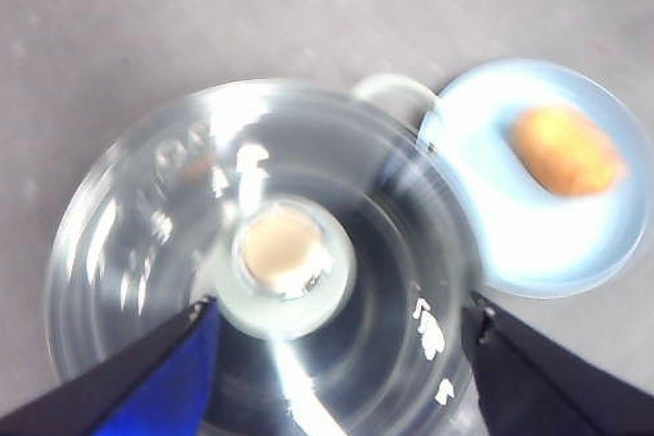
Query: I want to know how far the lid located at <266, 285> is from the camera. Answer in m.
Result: 0.280 m
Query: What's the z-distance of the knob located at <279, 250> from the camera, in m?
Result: 0.281 m
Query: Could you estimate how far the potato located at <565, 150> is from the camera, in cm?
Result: 46.9 cm
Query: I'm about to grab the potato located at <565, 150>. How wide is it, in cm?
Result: 6.3 cm
